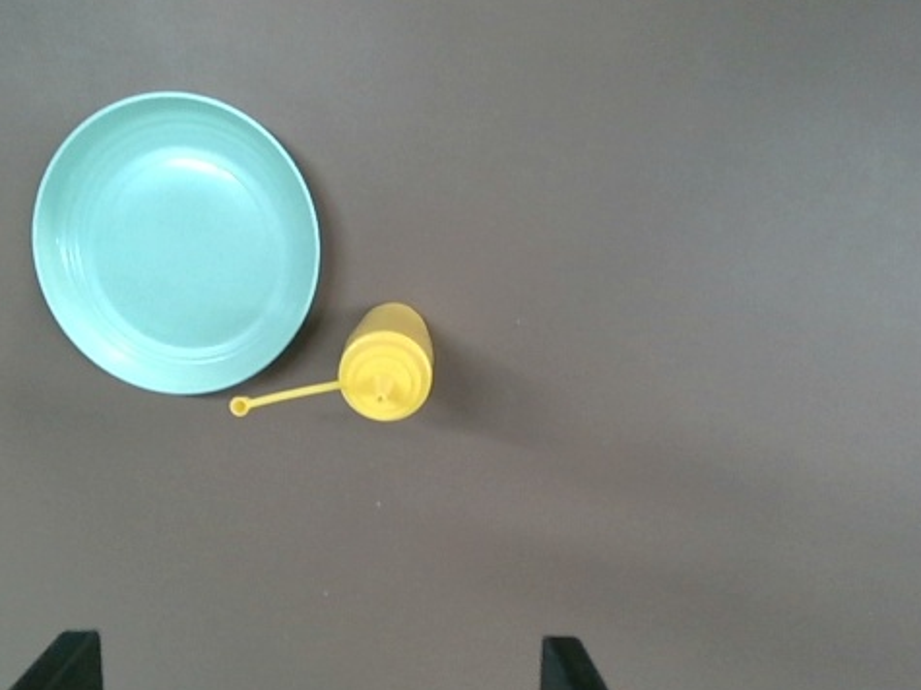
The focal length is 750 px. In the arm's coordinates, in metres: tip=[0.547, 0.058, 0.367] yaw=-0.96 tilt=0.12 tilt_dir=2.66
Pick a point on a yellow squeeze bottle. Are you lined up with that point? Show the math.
Yellow squeeze bottle: pixel (382, 380)
Where the gripper would land: (397, 421)
Gap right in the image ≈ -0.007 m
Gap up in the image ≈ 0.022 m
Image right, in the arm's axes = (cos(yaw), sin(yaw)) = (cos(-0.96), sin(-0.96)) = (0.574, -0.819)
Image up, in the arm's axes = (-sin(yaw), cos(yaw)) = (0.819, 0.574)
Move = gap right × image right + gap up × image up = -0.007 × (0.574, -0.819) + 0.022 × (0.819, 0.574) = (0.014, 0.018) m
Goal = tip + move = (0.547, 0.058) + (0.014, 0.018) = (0.561, 0.076) m
Length of the move = √(0.014² + 0.018²) = 0.023 m
Lined up (within 0.02 m)? 0.023 ≥ 0.02, so no
